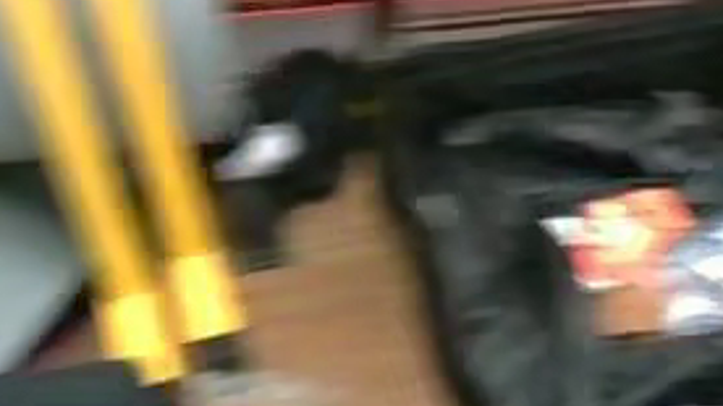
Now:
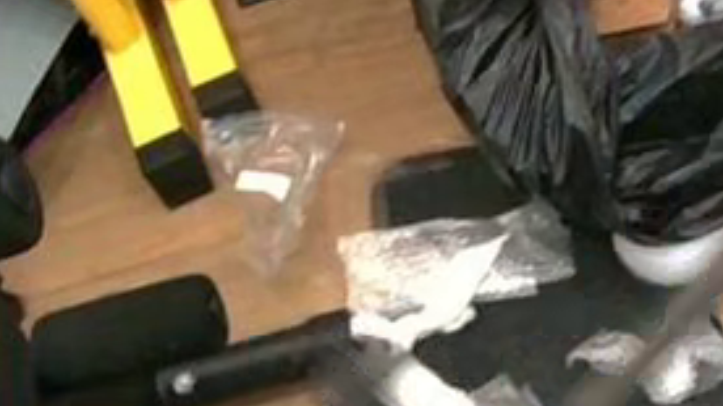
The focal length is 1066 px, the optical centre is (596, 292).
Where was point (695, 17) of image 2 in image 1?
[679, 329]
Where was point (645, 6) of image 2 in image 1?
[637, 315]
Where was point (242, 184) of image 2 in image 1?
out of view
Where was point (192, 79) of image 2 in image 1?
[190, 334]
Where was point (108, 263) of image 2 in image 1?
out of view
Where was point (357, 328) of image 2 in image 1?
out of view
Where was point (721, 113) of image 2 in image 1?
out of view
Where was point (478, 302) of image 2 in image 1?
out of view
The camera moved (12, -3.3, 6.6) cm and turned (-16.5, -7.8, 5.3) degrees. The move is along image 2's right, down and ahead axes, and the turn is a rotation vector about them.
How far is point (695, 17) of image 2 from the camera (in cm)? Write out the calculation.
Same point in image 1: (679, 329)
Lens distortion: small
With the camera's turn undone = (679, 329) rotated by (16.5, 7.8, -5.3) degrees = (822, -2)
Parallax in x = 822 - 695 = 127 px
Pixels from centre = 822 - 596 = 226 px
Depth = (focal length · move right - pixels from centre · move ahead) / parallax = (1066 · 12 - 226 · 6.6) / 127 = (12792 - 1491.6) / 127 = 11300.4 / 127 = 89.0 cm
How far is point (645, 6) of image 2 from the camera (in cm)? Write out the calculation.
Same point in image 1: (637, 315)
Lens distortion: small
With the camera's turn undone = (637, 315) rotated by (16.5, 7.8, -5.3) degrees = (776, -12)
Parallax in x = 776 - 645 = 131 px
Pixels from centre = 776 - 596 = 180 px
Depth = (focal length · move right - pixels from centre · move ahead) / parallax = (1066 · 12 - 180 · 6.6) / 131 = (12792 - 1188) / 131 = 11604 / 131 = 88.6 cm
